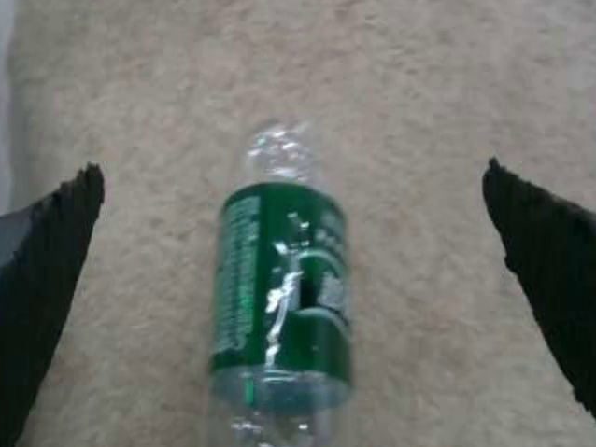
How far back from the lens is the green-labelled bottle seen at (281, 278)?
Approx. 16.7 cm.

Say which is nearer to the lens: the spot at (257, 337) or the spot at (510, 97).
The spot at (257, 337).

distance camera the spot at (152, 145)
Approx. 28.0 cm.

